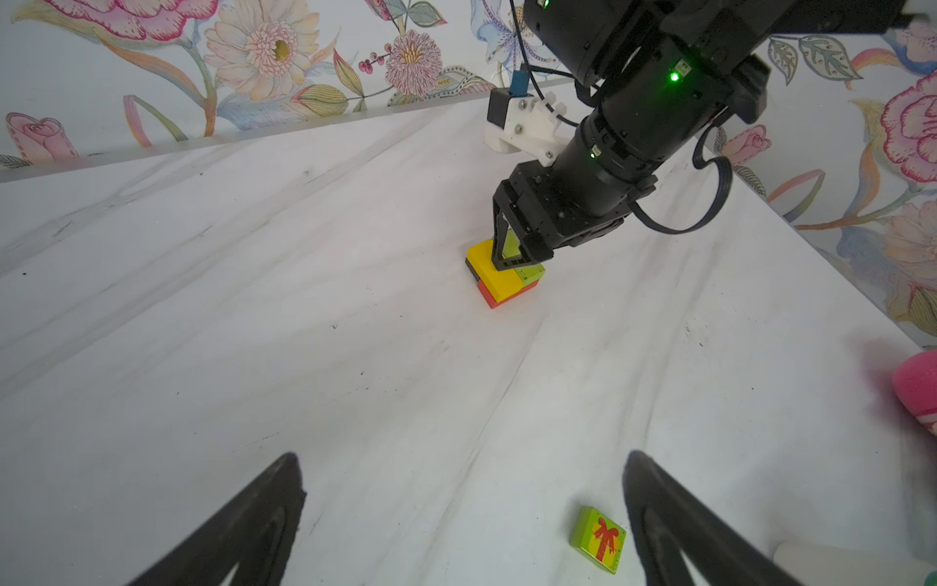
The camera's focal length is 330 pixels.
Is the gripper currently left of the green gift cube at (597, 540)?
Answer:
yes
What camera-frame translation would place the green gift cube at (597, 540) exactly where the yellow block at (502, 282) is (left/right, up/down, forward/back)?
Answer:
left by 5.9 cm, up by 17.9 cm, forward by 8.8 cm
